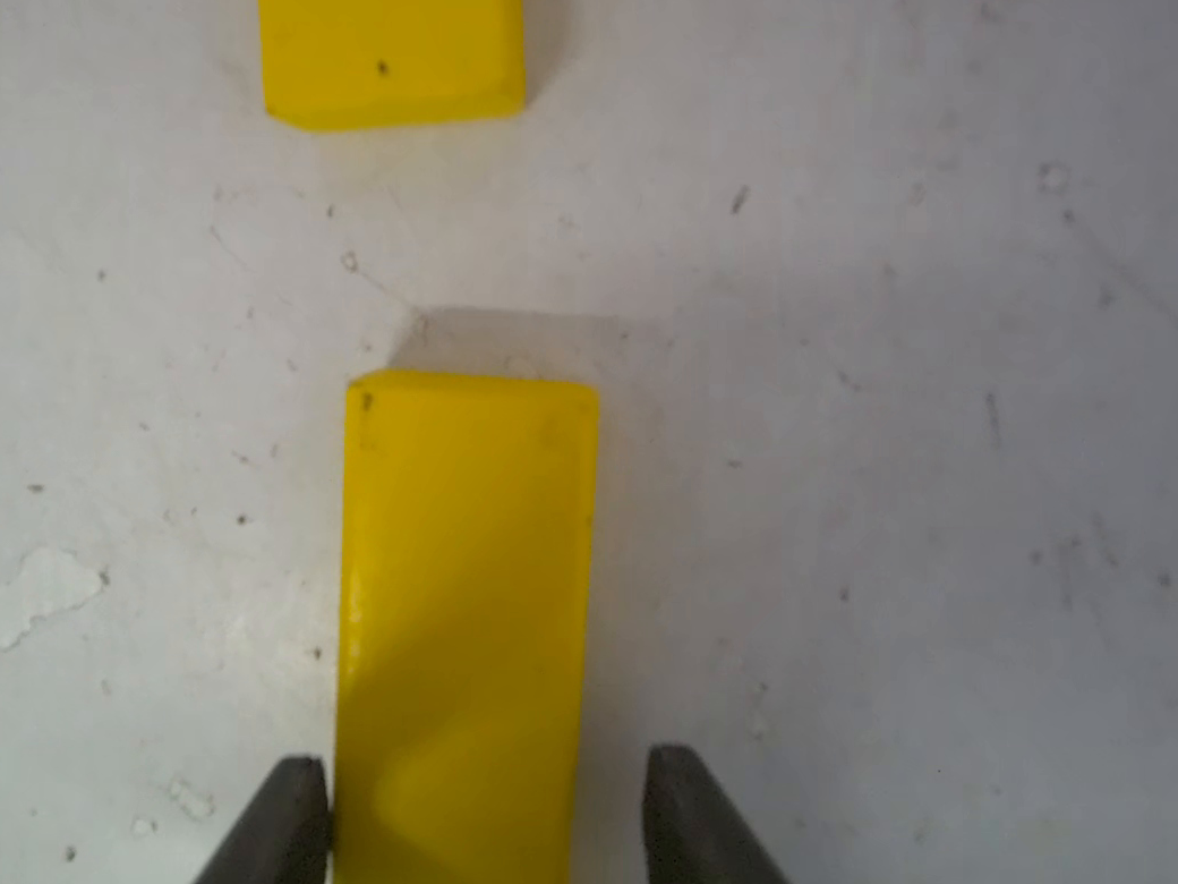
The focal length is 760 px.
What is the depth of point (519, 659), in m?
0.088
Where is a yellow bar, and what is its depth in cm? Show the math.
Position in the image: (472, 457)
Edge pixels: (338, 712), (579, 722)
Size in the image = √((579 − 338)² + (722 − 712)²) = 241 px
Physical size ≈ 2.9 cm
Distance from the camera = focal length × physical size / size in the image = 760 × 2.9 / 241 = 9.1 cm
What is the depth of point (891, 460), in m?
0.095
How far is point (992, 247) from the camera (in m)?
0.092
